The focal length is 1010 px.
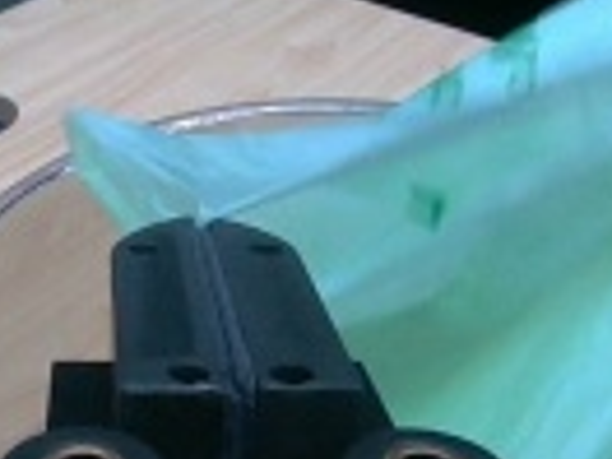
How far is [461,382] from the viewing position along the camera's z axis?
0.156 m

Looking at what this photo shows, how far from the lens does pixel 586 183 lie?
17.0cm

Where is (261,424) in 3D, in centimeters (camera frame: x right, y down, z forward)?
(-0.4, 1.5, 8.0)

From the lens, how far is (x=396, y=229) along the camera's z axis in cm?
16.2

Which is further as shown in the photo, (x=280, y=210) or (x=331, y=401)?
(x=280, y=210)

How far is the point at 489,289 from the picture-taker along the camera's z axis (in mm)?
162

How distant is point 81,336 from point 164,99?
34.9 centimetres

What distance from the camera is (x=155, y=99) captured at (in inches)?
21.68

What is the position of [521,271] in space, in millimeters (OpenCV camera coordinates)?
(32, 7, 163)

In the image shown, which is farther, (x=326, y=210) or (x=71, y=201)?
(x=71, y=201)

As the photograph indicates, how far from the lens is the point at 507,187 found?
0.166m

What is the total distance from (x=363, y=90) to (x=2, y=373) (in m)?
0.402

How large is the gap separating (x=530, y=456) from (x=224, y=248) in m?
0.061

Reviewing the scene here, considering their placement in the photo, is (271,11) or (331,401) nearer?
(331,401)

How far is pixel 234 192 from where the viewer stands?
0.534 ft

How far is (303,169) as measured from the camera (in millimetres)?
167
